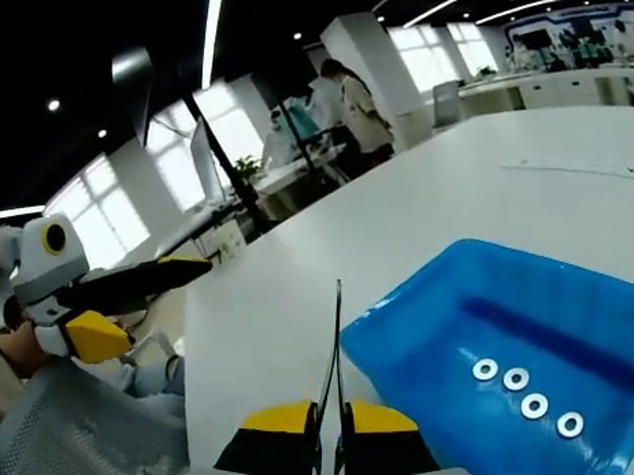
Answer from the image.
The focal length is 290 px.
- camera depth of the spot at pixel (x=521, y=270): 5.9 inches
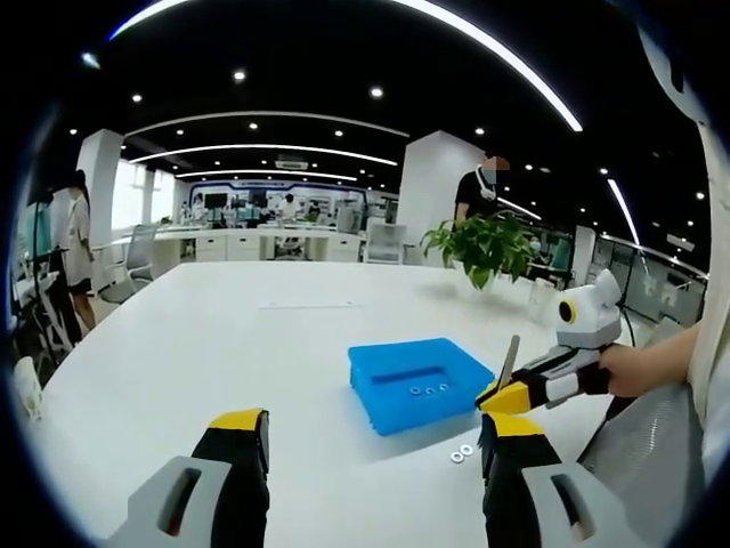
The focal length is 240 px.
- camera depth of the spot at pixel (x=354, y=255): 112.3 inches
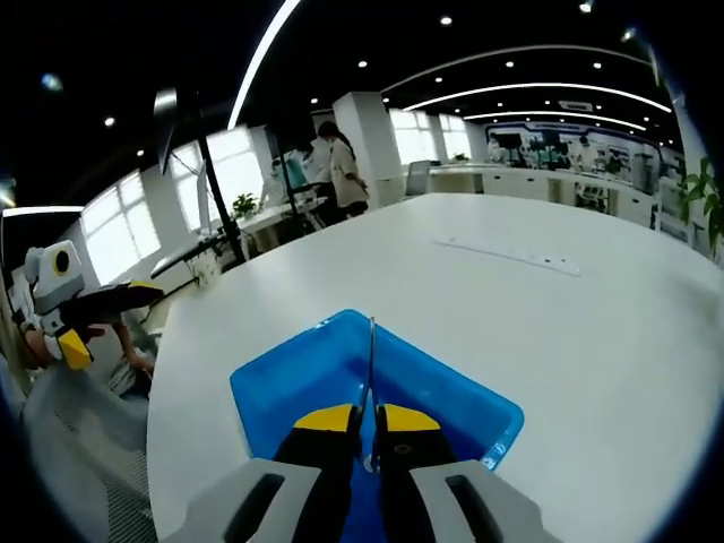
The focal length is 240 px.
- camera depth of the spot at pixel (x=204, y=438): 6.2 inches
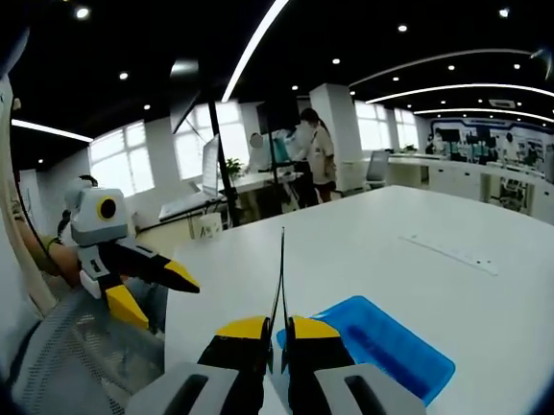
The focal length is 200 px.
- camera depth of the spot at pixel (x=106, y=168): 124.4 inches
